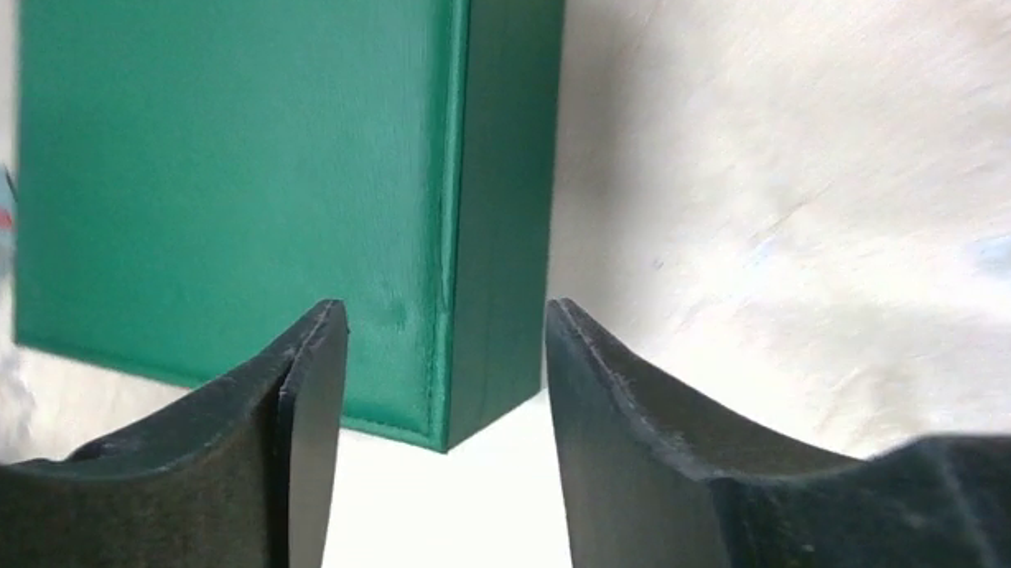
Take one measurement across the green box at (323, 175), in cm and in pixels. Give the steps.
Physical span ≈ 23.3 cm
Opposite edges: (18, 173), (552, 178)
Apparent span = √((552 − 18)² + (178 − 173)²) = 534 px
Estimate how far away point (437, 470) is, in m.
0.329
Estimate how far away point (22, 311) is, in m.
0.317
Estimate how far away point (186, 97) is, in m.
0.267
